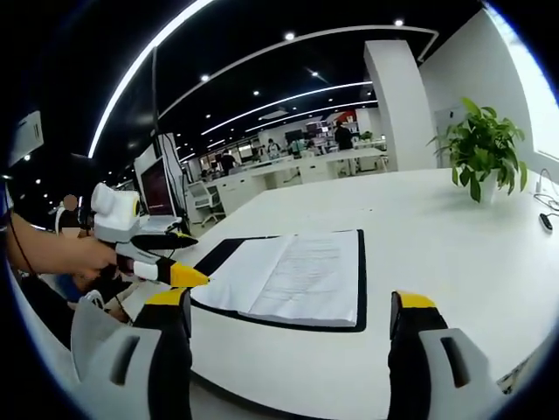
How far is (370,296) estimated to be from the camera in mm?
272

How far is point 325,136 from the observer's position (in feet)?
15.97

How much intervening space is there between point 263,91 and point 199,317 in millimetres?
4941

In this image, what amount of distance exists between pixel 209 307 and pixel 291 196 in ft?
2.54

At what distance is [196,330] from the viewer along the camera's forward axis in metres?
0.27

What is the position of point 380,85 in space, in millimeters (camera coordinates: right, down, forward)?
(1379, -1913, 1983)

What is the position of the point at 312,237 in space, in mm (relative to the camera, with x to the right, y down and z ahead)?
(69, 63, 503)

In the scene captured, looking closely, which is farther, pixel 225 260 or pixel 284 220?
pixel 284 220

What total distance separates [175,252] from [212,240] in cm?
17.7

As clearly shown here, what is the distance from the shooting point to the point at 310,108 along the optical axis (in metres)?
5.48

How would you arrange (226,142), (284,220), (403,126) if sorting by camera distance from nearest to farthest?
(284,220) → (403,126) → (226,142)

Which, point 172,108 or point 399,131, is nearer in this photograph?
point 399,131

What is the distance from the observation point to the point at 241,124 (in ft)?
17.74

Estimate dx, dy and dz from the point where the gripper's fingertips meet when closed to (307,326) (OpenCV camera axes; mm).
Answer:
(28, 115, 127)

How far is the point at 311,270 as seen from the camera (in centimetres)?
36.8

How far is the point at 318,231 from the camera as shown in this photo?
0.55 metres

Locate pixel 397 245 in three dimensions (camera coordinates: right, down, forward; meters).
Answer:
(0.259, 0.072, 0.374)

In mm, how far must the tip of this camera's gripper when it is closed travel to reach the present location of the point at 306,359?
157

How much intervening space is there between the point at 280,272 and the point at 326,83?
522.0 centimetres

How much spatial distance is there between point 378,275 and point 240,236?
1.622 feet

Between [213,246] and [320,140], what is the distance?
15.790 feet

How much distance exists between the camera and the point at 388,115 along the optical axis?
2156 millimetres

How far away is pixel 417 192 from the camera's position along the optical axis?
2.072 feet

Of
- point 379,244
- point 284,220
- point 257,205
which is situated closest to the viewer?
point 379,244

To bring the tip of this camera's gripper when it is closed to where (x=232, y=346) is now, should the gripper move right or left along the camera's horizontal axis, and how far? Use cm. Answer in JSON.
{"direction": "left", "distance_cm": 9.3}

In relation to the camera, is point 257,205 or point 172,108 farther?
point 172,108

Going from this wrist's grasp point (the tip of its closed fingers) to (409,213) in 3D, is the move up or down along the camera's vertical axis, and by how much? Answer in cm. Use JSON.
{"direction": "up", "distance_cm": 6.7}
